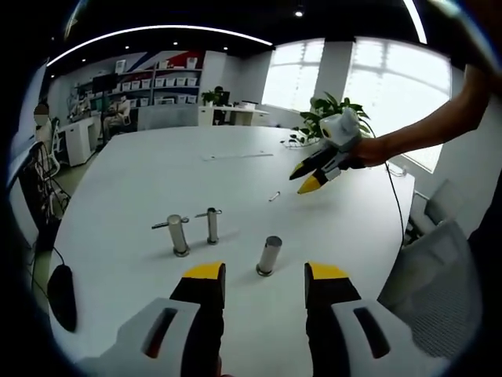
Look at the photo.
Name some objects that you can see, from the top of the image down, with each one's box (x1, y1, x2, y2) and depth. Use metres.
green potted plant: [202, 90, 218, 107]; 2.844 m
black monitor: [215, 91, 230, 106]; 3.201 m
green potted plant: [289, 92, 371, 145]; 0.852 m
white desk: [198, 106, 269, 126]; 3.443 m
white desk: [50, 126, 402, 377]; 0.283 m
metal cylinder: [207, 207, 219, 245]; 0.242 m
metal cylinder: [167, 214, 189, 257]; 0.205 m
metal cylinder: [256, 236, 282, 276]; 0.207 m

